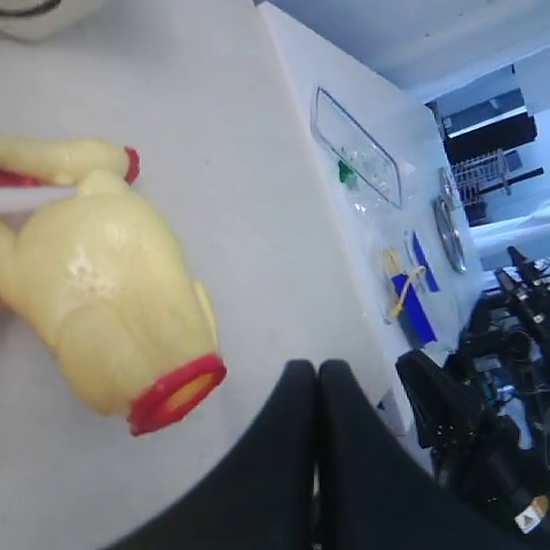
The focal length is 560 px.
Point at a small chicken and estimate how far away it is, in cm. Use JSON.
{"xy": [93, 269], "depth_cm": 26.4}
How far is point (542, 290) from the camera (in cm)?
163.5
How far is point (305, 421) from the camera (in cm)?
9.0
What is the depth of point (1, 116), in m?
0.389
